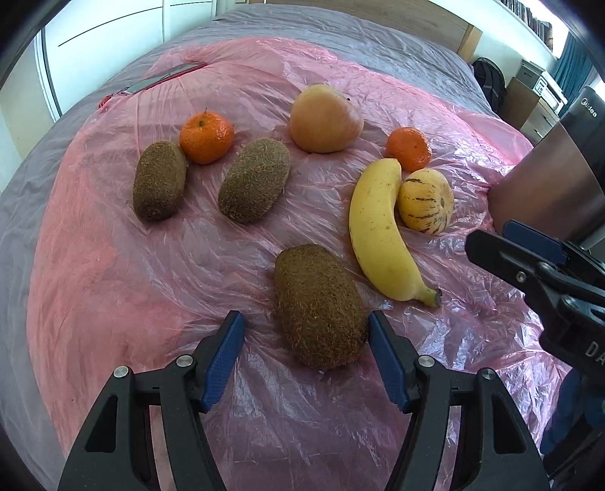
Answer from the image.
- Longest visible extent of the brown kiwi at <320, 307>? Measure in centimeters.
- 6.5 centimeters
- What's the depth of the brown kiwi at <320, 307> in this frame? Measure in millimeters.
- 105 millimeters
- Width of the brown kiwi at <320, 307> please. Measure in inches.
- 1.6 inches
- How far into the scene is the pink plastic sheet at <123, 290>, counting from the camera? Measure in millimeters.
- 100 millimeters
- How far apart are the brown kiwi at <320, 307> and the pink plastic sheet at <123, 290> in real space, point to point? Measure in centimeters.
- 10.9 centimeters
